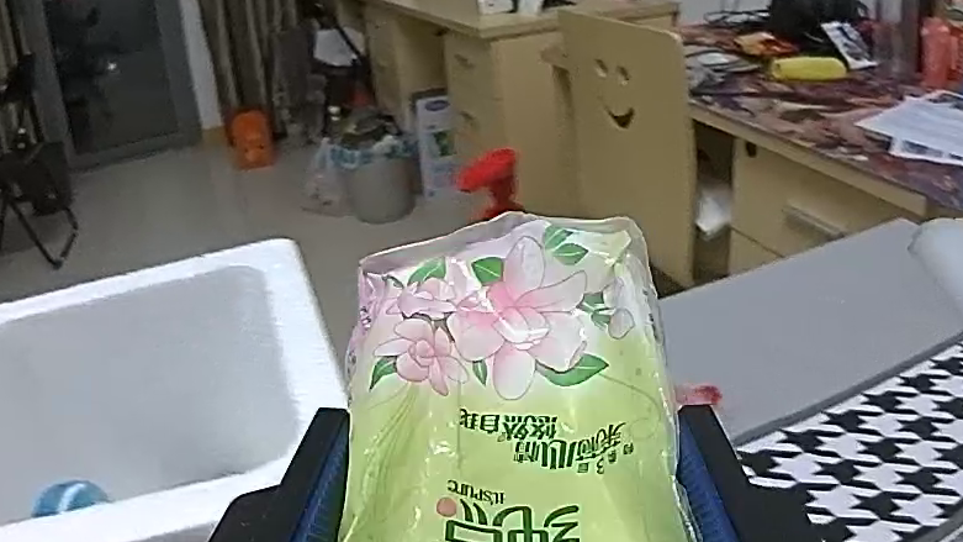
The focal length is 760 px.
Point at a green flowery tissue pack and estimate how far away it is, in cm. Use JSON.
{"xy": [516, 524], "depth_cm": 10.1}
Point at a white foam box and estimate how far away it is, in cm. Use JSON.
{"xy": [173, 390], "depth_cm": 33.5}
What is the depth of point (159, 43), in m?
3.494
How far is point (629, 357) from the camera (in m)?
0.121
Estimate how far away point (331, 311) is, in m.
2.101
